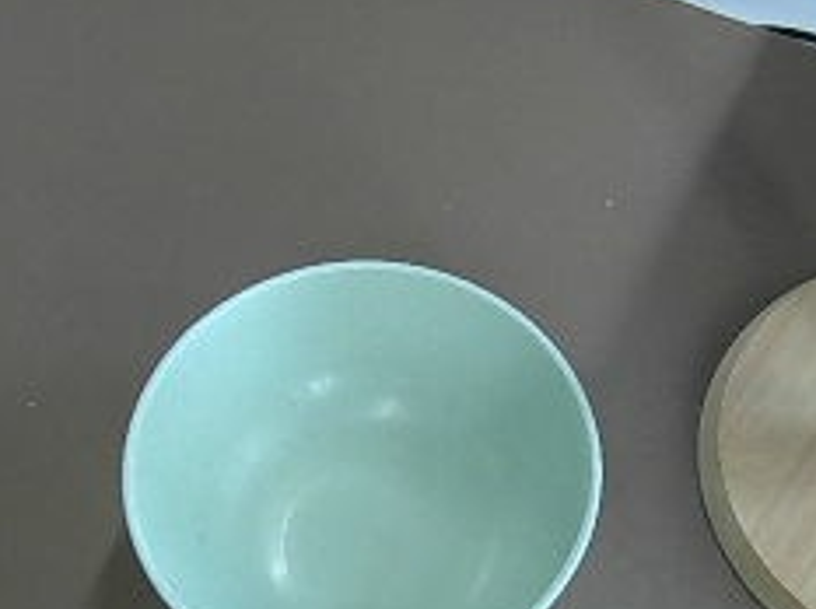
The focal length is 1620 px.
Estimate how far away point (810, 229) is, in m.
0.564
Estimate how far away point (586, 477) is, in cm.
46.0
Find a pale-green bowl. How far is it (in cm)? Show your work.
Pixel: (362, 446)
Endpoints: (124, 477), (600, 477)
Size in the image = 600 - 124 = 476 px
Physical size ≈ 13.4 cm
Depth = focal length · physical size / size in the image = 1620 · 13.4 / 476 = 45.6 cm
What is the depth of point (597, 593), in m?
0.504
